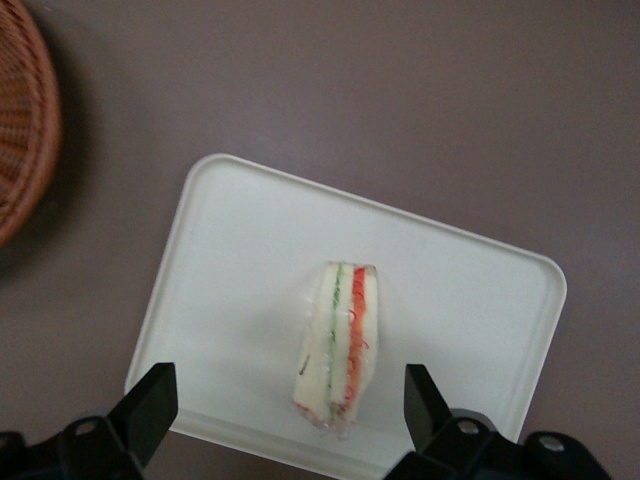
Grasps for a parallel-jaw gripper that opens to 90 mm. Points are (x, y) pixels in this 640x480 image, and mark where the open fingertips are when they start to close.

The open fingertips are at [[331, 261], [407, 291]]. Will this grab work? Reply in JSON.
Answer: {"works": false, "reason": "slips"}

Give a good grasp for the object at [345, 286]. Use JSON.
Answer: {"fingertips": [[293, 343], [378, 375]]}

